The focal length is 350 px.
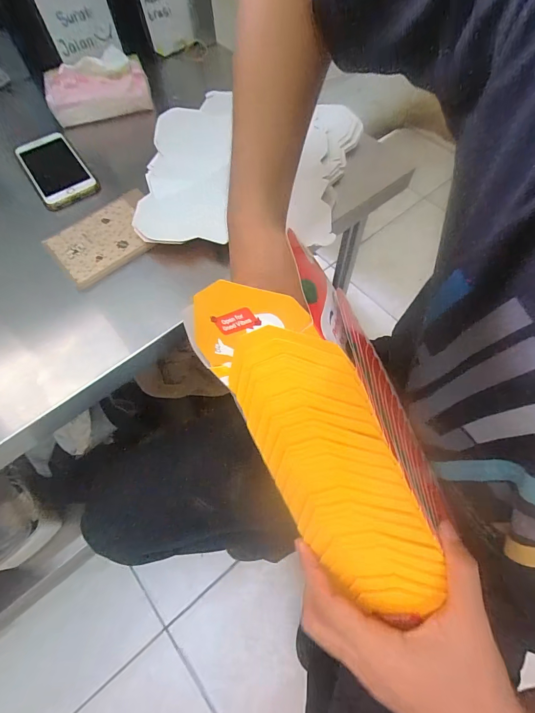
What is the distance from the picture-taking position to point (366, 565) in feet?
0.83

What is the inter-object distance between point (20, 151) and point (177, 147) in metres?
0.27

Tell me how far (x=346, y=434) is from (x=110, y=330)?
0.90m

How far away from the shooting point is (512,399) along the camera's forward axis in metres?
0.23

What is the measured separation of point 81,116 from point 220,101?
23.4 cm

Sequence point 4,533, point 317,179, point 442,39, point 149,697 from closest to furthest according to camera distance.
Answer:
point 442,39
point 317,179
point 4,533
point 149,697

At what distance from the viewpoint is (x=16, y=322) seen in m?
0.86

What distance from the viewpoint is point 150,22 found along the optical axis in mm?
644

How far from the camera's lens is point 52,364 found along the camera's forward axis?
948mm

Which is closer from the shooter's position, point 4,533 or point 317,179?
point 317,179

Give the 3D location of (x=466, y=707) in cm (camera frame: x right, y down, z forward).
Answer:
(12.3, 21.7, 22.0)

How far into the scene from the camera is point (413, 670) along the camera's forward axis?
0.757 ft

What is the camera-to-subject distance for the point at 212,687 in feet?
3.02

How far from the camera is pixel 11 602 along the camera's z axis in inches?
35.76

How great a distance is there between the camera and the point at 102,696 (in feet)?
3.15

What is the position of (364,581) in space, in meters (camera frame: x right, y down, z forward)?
(0.071, 0.163, 0.258)

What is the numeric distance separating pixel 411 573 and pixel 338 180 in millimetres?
488

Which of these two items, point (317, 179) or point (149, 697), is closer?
point (317, 179)

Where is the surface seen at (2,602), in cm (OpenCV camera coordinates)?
(-66.9, 62.1, 89.5)

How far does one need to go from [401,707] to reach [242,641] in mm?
912

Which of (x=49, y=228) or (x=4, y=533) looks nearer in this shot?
(x=49, y=228)

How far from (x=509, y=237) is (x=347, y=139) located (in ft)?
1.44

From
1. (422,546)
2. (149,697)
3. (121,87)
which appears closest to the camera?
(422,546)
